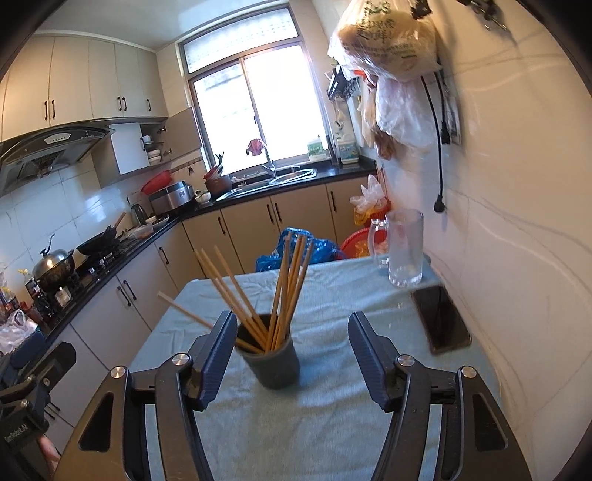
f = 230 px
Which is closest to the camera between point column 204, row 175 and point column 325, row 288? point column 325, row 288
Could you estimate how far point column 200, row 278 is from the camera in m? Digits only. 1.74
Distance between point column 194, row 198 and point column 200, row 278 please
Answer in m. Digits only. 0.67
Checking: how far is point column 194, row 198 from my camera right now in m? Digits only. 1.75
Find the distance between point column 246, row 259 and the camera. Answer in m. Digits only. 1.68
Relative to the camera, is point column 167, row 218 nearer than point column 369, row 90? No
